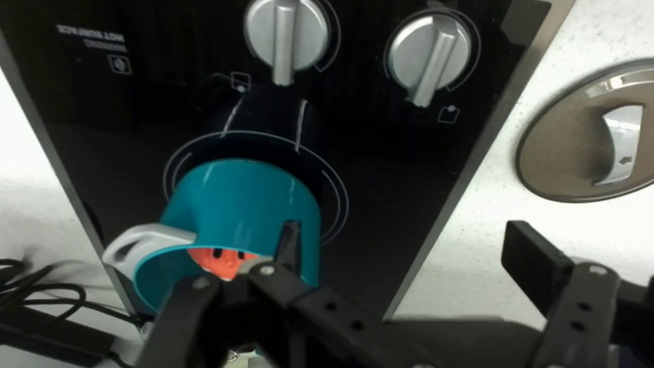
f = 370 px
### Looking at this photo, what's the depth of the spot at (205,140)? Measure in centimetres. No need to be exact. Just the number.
25

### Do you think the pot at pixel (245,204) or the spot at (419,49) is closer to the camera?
spot at (419,49)

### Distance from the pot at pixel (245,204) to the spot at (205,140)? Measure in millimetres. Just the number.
63

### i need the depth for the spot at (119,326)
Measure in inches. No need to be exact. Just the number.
19

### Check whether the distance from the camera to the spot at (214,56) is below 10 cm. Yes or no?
No

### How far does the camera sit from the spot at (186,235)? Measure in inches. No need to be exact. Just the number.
8

